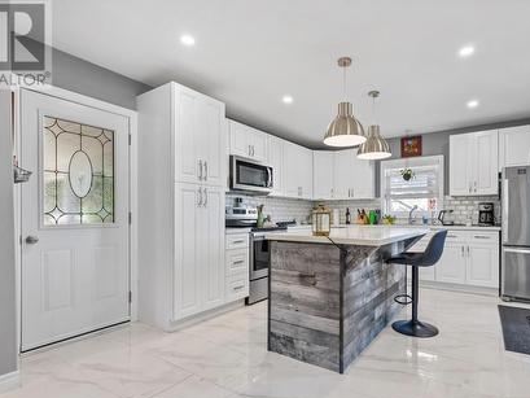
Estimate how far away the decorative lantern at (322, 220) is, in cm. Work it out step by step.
Edge pixels: (320, 203), (320, 235)
Actual size ≈ 24.0 cm
Size in the image = 235 - 203 = 32 px
Focal length ≈ 300 px
Distance from the camera = focal length * actual size / size in the image = 300 * 24.0 / 32 = 225.0 cm
